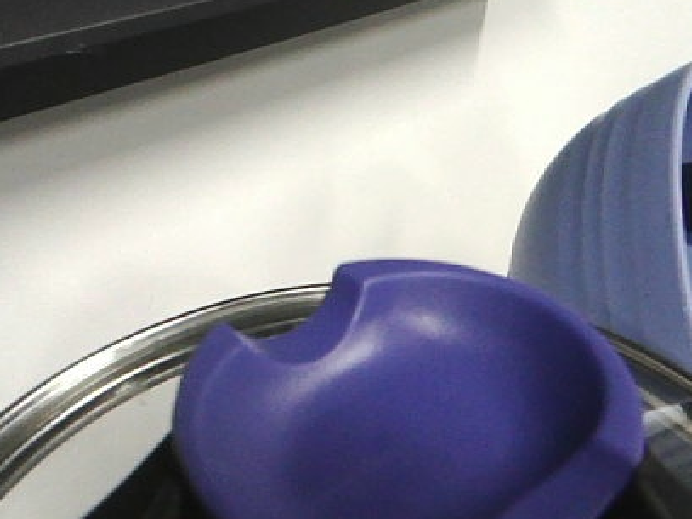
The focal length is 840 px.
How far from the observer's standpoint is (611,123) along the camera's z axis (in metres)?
0.245

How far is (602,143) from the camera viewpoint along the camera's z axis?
0.241 m

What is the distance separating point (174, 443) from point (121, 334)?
0.284 metres

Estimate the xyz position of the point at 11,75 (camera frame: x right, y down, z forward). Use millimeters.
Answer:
(-95, -53, 248)

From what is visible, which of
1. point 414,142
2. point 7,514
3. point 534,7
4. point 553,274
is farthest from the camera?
point 534,7

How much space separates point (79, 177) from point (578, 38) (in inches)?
14.66

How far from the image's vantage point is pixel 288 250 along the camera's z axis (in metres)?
0.438

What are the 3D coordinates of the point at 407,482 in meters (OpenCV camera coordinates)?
(0.008, 0.028, 0.105)

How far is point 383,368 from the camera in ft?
0.396

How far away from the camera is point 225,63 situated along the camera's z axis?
0.379 m

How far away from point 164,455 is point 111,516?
16mm

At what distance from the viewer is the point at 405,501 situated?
0.339ft

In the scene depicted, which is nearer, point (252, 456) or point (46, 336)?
point (252, 456)

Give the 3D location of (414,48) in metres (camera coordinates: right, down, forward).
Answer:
(0.038, -0.117, 0.462)

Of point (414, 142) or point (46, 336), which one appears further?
point (414, 142)

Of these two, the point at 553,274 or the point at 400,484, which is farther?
the point at 553,274

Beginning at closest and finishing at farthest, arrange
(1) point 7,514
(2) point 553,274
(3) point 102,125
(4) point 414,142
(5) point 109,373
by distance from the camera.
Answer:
1. (1) point 7,514
2. (5) point 109,373
3. (2) point 553,274
4. (3) point 102,125
5. (4) point 414,142

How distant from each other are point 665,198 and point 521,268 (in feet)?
0.174

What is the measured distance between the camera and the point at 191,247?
1.289 feet

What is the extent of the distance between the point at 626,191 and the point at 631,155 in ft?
0.039

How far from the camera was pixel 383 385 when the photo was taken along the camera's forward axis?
11.8cm

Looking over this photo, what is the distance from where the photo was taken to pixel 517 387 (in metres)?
0.117

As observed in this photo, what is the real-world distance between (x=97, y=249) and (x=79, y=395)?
0.612 feet
